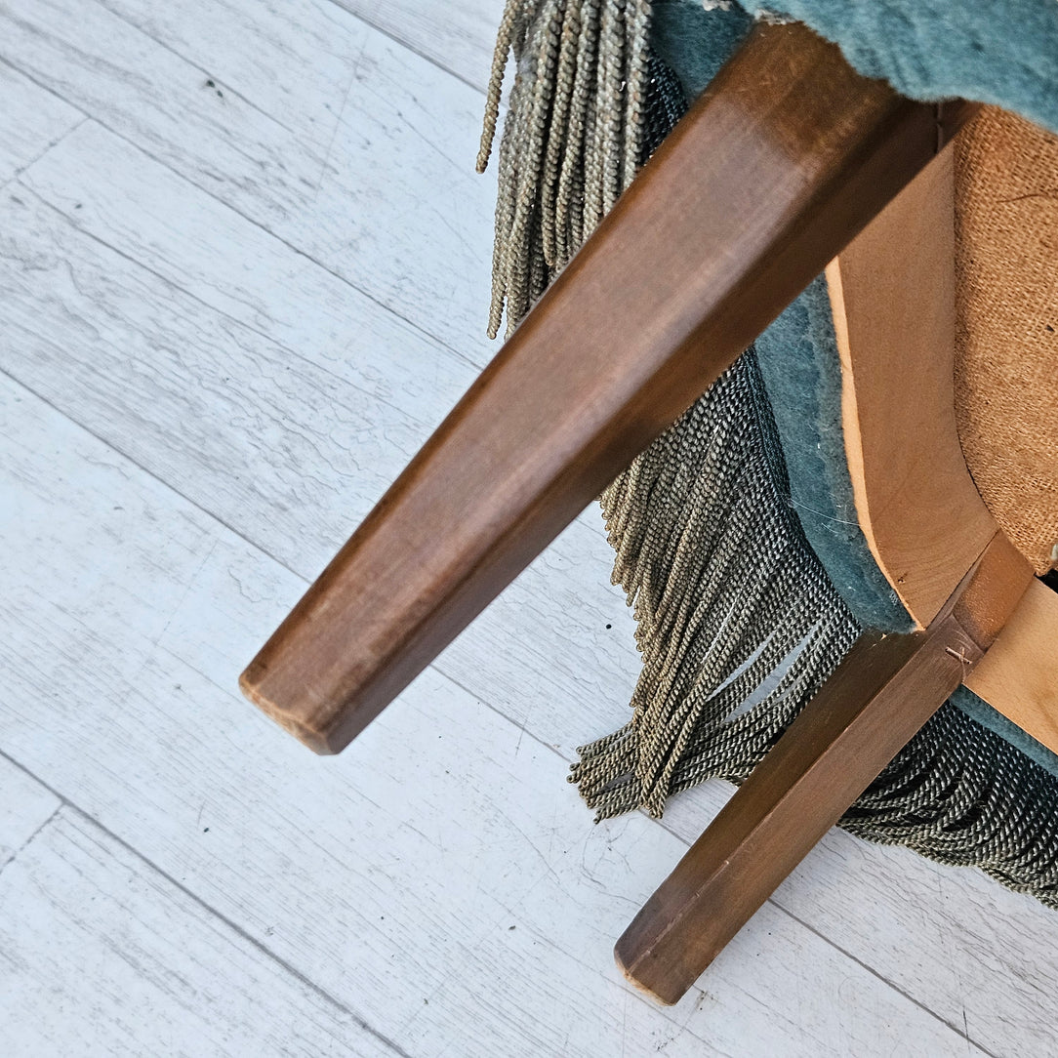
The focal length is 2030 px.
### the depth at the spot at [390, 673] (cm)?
approximately 45.7 centimeters

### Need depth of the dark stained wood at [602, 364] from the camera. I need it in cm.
approximately 44.4 centimeters

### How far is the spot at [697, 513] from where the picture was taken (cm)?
approximately 64.7 centimeters

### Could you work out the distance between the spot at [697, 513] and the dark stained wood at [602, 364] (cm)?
approximately 20.6 centimeters

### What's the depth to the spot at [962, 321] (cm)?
approximately 56.1 centimeters

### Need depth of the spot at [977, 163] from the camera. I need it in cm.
approximately 49.4 centimeters

